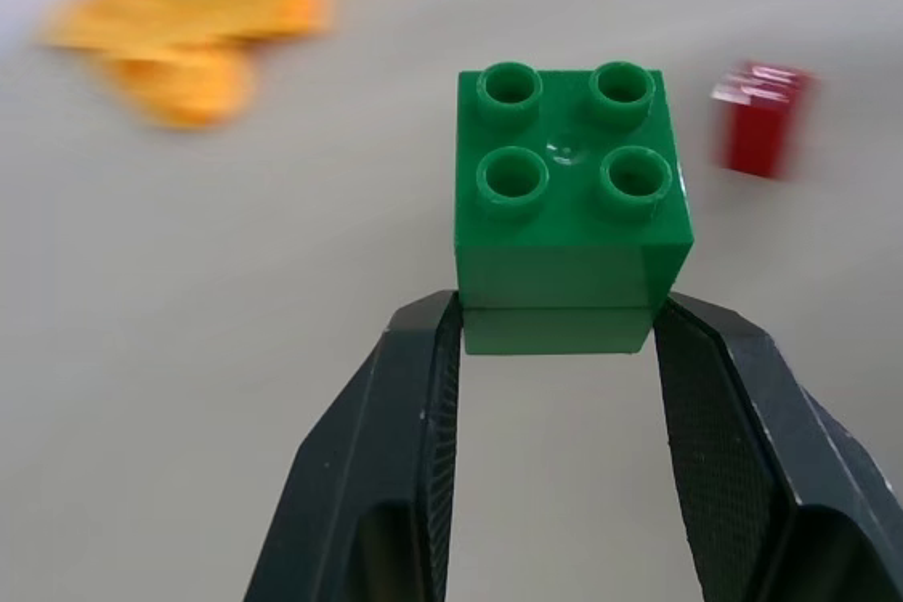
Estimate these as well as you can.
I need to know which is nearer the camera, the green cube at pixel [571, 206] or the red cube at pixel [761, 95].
The green cube.
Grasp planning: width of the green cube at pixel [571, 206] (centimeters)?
3.2 centimeters.
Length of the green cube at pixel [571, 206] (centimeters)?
4.6 centimeters.
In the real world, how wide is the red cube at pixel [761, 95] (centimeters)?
3.1 centimeters.
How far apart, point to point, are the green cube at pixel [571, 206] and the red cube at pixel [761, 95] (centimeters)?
20.8 centimeters.
